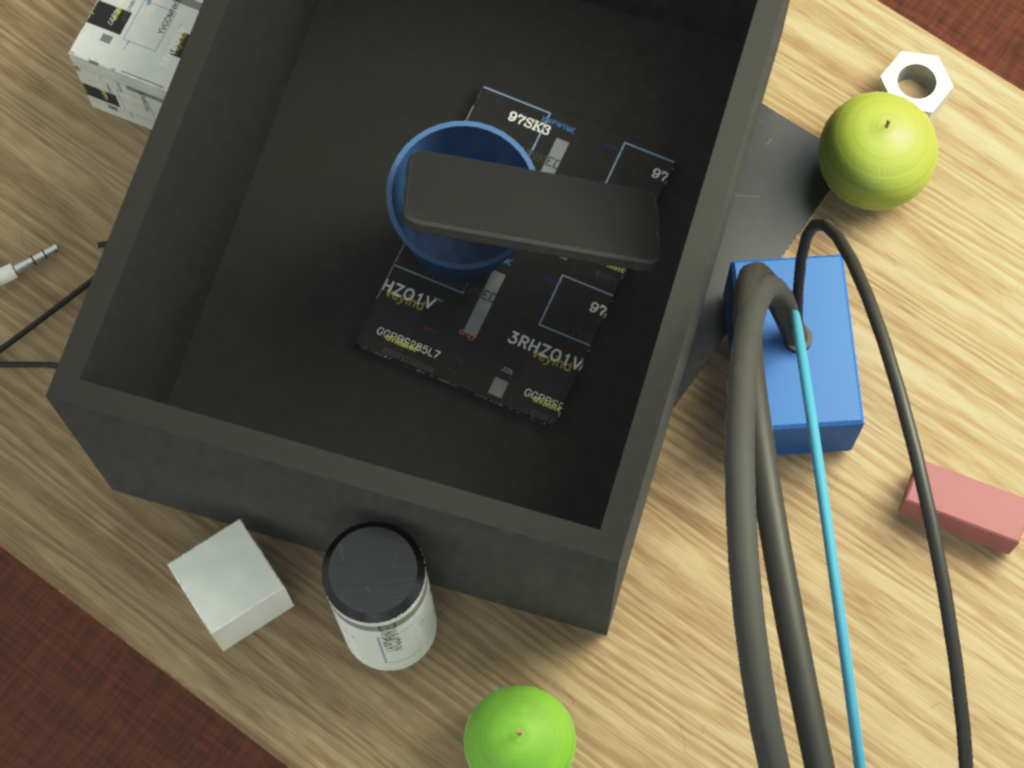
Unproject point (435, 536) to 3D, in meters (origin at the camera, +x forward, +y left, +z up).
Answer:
(1.039, 0.040, -0.079)

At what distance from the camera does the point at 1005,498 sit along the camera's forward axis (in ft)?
3.722

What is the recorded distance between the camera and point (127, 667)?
179.8 cm

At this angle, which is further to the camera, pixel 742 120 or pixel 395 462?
pixel 395 462

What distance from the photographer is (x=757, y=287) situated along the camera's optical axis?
1002 millimetres

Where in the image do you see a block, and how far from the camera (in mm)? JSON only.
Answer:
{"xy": [231, 584], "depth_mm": 1102}

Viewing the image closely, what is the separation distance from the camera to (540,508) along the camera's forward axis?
1160mm

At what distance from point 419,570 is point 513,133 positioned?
33.0 cm

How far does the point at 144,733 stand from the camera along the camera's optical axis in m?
1.778

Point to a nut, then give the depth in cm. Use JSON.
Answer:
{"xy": [922, 73], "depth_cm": 124.2}

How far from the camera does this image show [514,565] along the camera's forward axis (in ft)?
3.435

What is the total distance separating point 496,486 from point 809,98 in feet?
1.043

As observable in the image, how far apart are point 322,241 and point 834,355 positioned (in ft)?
1.040

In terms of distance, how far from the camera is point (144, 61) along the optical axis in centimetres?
118.2

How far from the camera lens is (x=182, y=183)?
1091 millimetres

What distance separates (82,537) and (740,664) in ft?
1.520

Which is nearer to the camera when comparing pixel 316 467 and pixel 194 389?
pixel 316 467

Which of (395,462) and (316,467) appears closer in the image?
(316,467)

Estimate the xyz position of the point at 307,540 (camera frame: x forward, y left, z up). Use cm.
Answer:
(114.0, 11.6, -8.9)
